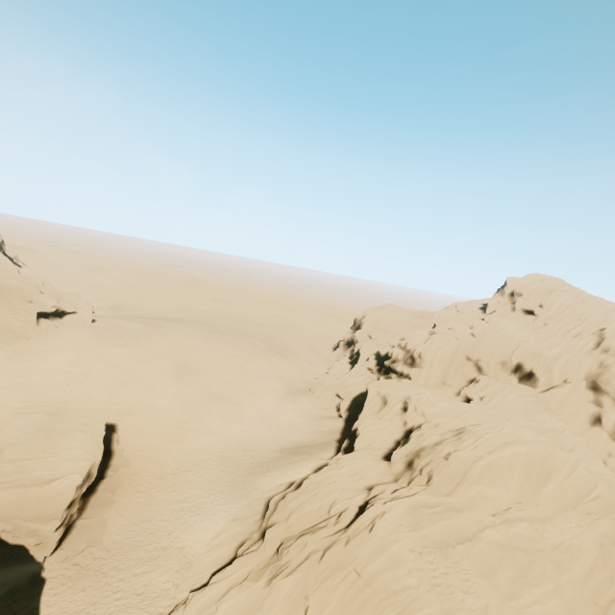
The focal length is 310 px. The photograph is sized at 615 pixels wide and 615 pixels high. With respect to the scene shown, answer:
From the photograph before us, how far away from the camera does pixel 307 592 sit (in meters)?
15.4

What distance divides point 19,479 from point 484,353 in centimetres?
4293

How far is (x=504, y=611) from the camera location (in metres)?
14.2

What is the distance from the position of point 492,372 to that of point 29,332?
2188 inches

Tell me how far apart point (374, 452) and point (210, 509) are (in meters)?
14.3

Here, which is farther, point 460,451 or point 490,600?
point 460,451

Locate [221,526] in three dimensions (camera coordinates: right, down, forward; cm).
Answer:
(-673, 1711, 2406)

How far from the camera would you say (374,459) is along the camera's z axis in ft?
83.1

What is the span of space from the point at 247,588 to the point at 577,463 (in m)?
22.1

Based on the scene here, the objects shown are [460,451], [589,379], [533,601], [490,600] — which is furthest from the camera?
[589,379]

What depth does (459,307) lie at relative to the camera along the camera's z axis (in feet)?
170

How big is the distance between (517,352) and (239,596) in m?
33.7

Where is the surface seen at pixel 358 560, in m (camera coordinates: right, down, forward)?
(2.58, 12.71, 15.43)

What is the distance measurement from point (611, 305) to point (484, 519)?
38133 millimetres

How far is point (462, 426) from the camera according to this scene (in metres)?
24.1

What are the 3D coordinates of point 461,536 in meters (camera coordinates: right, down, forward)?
(8.46, 12.58, 16.88)

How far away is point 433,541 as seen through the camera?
16.2 meters

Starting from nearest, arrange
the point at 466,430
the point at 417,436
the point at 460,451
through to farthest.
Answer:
the point at 460,451 → the point at 466,430 → the point at 417,436

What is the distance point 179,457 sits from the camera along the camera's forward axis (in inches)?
1181

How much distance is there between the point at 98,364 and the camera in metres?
36.6

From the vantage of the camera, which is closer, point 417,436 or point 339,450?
point 417,436

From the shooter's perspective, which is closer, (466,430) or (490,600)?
(490,600)

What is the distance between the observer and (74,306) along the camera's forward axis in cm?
4656
